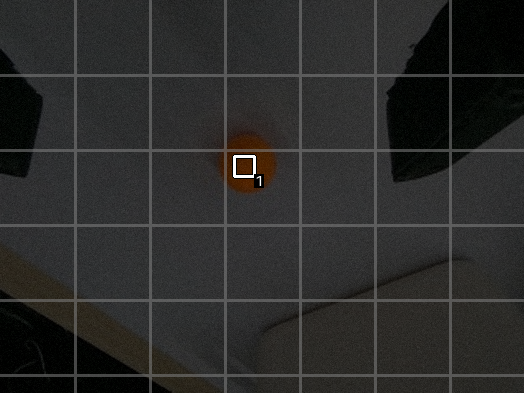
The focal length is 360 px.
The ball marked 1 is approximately 39 millimetres in width.
